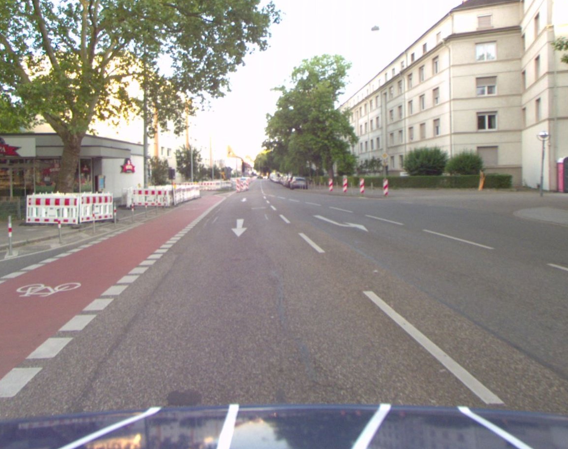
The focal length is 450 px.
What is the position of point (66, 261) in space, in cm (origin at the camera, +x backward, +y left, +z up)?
(-934, 476, -79)

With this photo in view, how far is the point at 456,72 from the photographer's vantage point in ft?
132

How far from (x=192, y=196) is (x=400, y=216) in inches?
847

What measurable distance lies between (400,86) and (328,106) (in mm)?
9830

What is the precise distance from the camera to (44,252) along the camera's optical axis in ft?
34.9

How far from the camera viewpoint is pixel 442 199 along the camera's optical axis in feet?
85.4

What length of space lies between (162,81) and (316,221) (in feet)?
45.3

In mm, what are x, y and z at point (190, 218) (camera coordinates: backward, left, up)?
(-19106, 4127, 302)

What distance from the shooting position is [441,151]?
127 ft

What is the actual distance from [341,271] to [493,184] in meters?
28.9

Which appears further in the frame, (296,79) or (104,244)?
(296,79)

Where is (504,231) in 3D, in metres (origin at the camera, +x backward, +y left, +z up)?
(-12.96, -5.87, -0.12)

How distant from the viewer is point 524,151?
39.5m

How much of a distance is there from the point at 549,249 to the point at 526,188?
27.9 m

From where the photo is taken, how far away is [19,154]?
22.2 metres

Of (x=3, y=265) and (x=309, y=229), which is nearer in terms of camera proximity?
(x=3, y=265)

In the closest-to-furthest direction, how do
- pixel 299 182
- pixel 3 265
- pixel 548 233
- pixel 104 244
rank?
1. pixel 3 265
2. pixel 104 244
3. pixel 548 233
4. pixel 299 182

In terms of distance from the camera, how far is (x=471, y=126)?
40.5m

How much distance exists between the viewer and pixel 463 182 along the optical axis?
34351 mm

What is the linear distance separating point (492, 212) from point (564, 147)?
17044 mm

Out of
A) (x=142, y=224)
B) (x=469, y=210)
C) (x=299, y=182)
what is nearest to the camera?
(x=142, y=224)

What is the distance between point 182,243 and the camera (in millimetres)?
11526

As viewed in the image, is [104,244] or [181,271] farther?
[104,244]
